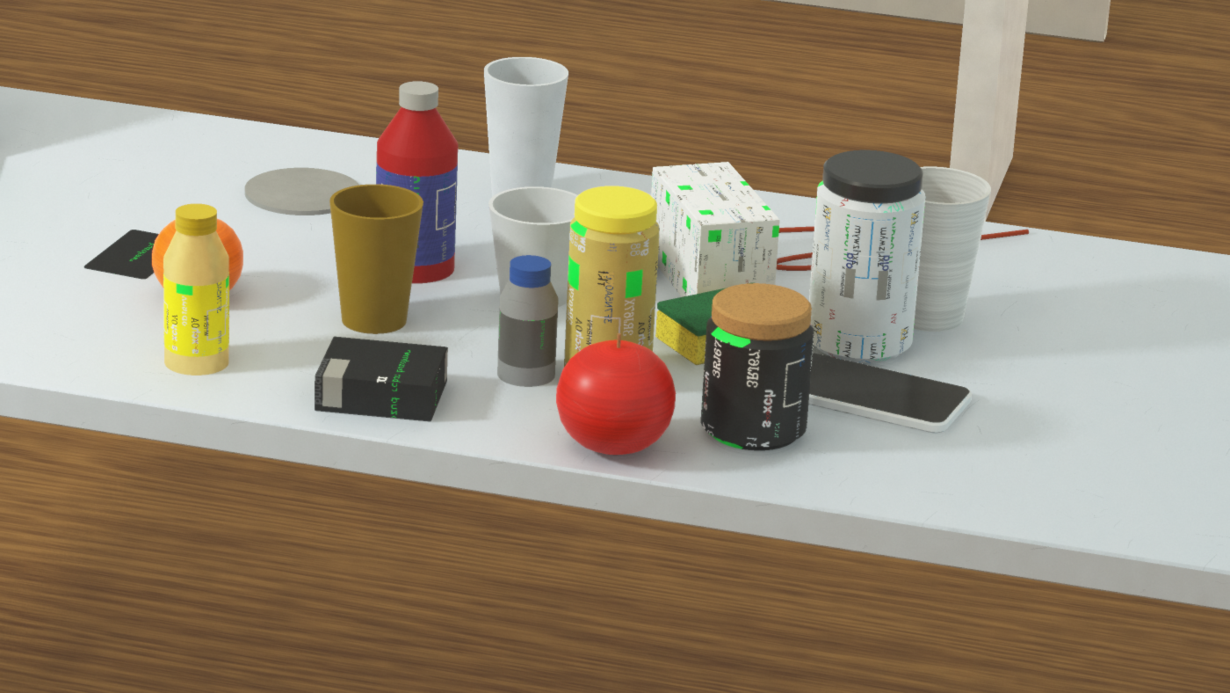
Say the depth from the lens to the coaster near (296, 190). Depth: 9.4 feet.
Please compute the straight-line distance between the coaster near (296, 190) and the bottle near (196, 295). approx 1.2 feet
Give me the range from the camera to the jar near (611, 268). It's 8.2 feet away.
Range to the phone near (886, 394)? Close to 8.3 feet.
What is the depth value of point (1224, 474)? I'd say 8.1 feet.
